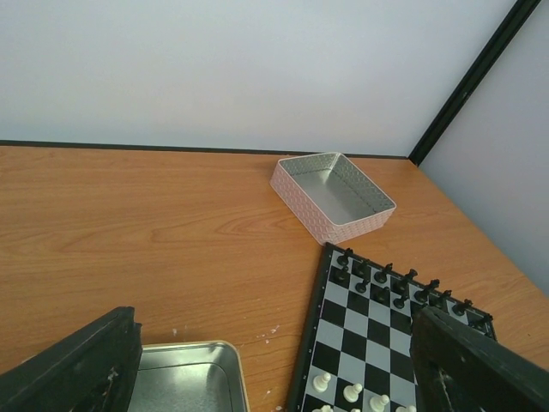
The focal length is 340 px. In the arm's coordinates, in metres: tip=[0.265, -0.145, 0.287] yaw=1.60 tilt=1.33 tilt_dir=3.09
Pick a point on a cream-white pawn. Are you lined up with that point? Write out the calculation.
Cream-white pawn: at (383, 399)
Where the gripper would land if lowered straight down: below the picture
Offset right in the picture ~ 0.196 m
Offset up in the picture ~ 0.091 m
Picture right, in the arm's axes = (cos(yaw), sin(yaw)) = (cos(1.60), sin(1.60)) = (-0.029, 1.000)
Picture up, in the arm's axes = (-sin(yaw), cos(yaw)) = (-1.000, -0.029)
Move = offset right * picture right + offset up * picture up = 0.196 * (-0.029, 1.000) + 0.091 * (-1.000, -0.029) = (-0.097, 0.193) m
Target = tip + move = (0.265, -0.145) + (-0.097, 0.193) = (0.168, 0.048) m
Length of the move = sqrt((-0.097)**2 + 0.193**2) = 0.216 m
Lined up (within 0.02 m)? 0.216 >= 0.02, so no
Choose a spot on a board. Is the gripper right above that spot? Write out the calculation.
Board: at (355, 339)
Where the gripper would land if lowered straight down: below the picture
Offset right in the picture ~ 0.187 m
Offset up in the picture ~ 0.167 m
Picture right, in the arm's axes = (cos(yaw), sin(yaw)) = (cos(1.60), sin(1.60)) = (-0.029, 1.000)
Picture up, in the arm's axes = (-sin(yaw), cos(yaw)) = (-1.000, -0.029)
Move = offset right * picture right + offset up * picture up = 0.187 * (-0.029, 1.000) + 0.167 * (-1.000, -0.029) = (-0.172, 0.182) m
Target = tip + move = (0.265, -0.145) + (-0.172, 0.182) = (0.093, 0.037) m
Length of the move = sqrt((-0.172)**2 + 0.182**2) = 0.250 m
Lined up (within 0.02 m)? 0.250 >= 0.02, so no
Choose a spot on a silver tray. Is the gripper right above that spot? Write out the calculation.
Silver tray: at (190, 377)
Where the gripper would land if lowered straight down: below the picture
Offset right in the picture ~ -0.003 m
Offset up in the picture ~ 0.100 m
Picture right, in the arm's axes = (cos(yaw), sin(yaw)) = (cos(1.60), sin(1.60)) = (-0.029, 1.000)
Picture up, in the arm's axes = (-sin(yaw), cos(yaw)) = (-1.000, -0.029)
Move = offset right * picture right + offset up * picture up = -0.003 * (-0.029, 1.000) + 0.100 * (-1.000, -0.029) = (-0.100, -0.006) m
Target = tip + move = (0.265, -0.145) + (-0.100, -0.006) = (0.165, -0.151) m
Length of the move = sqrt((-0.100)**2 + (-0.006)**2) = 0.100 m
Lined up (within 0.02 m)? 0.100 >= 0.02, so no
